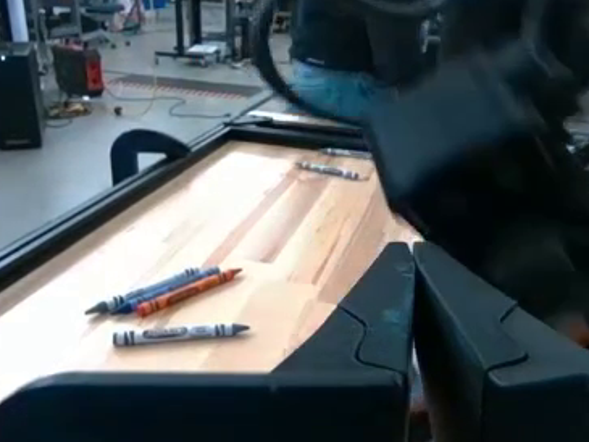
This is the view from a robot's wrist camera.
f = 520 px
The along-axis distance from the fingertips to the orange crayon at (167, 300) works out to 10 inches.
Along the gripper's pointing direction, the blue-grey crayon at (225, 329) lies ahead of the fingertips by 9 inches.
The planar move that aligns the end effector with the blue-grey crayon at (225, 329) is 4 inches to the left and 7 inches down.
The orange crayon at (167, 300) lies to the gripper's left.
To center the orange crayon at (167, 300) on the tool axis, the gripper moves 7 inches to the left and 7 inches down.
